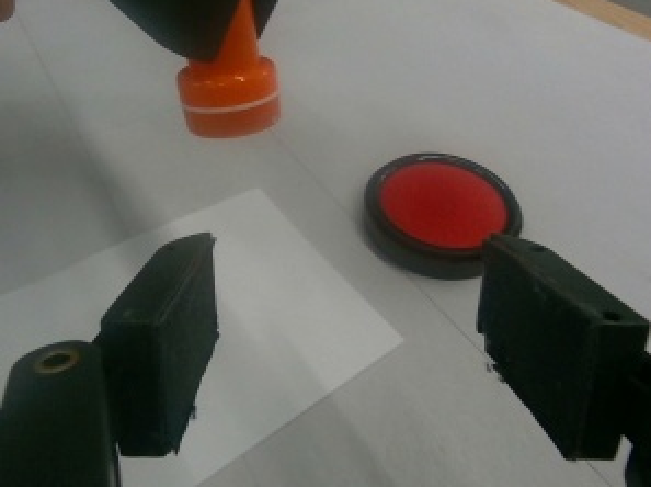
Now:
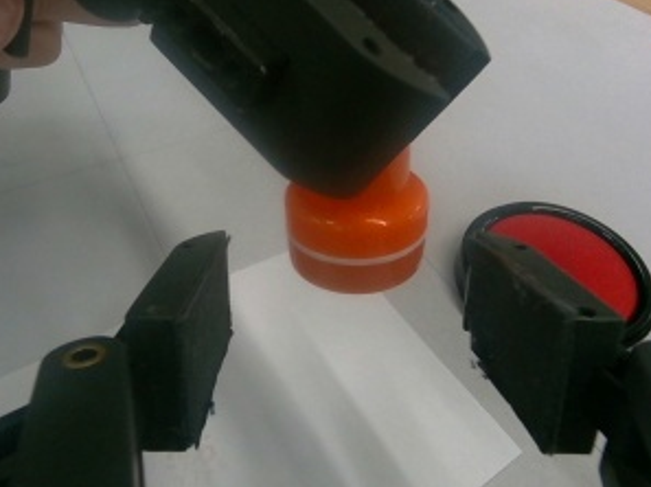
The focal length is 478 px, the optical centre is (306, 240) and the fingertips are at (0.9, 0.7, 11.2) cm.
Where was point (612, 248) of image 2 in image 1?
[496, 192]
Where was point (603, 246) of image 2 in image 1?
[490, 191]
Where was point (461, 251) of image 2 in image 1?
[365, 198]
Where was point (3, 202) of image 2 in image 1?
out of view
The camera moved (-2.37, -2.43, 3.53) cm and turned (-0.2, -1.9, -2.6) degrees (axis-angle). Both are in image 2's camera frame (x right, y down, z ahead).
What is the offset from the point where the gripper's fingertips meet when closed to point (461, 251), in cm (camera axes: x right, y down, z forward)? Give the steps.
In image 1: (365, 198)
Lens distortion: small
With the camera's turn undone = (365, 198) rotated by (0.2, 1.9, 2.6) degrees = (383, 199)
Parallax in x = 383 - 461 = -78 px
Pixels from centre = 383 - 306 = 77 px
Depth = (focal length * move right - pixels from centre * move ahead) / parallax = (478 * (-2.37) - 77 * 3.53) / (-78) = (-1132.86 - 271.81) / (-78) = -1404.67 / (-78) = 18.0 cm
Right of the camera = (x - centre x) * depth / focal length = (461 - 306) * 18.0 / 478 = 5.8 cm
Down from the camera = (y - centre y) * depth / focal length = (251 - 240) * 18.0 / 478 = 0.4 cm
From the fingertips = (right, down, depth) - fingertips = (5.8, 0.4, 18.0) - (0.9, 0.7, 11.2) = (4.9, -0.3, 6.8) cm
Would closing now pinch that exact spot? no
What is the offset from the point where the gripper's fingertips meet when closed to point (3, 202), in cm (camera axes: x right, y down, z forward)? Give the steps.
In image 1: out of view, so can't triangulate
Depth by eye ~ 20.2 cm
Right of the camera = (x - centre x) * depth / focal length = (3 - 306) * 20.2 / 478 = -12.8 cm
Down from the camera = (y - centre y) * depth / focal length = (202 - 240) * 20.2 / 478 = -1.6 cm
From the fingertips = (right, down, depth) - fingertips = (-12.8, -1.6, 20.2) - (0.9, 0.7, 11.2) = (-13.7, -2.3, 9.0) cm
Would closing now pinch that exact spot? no
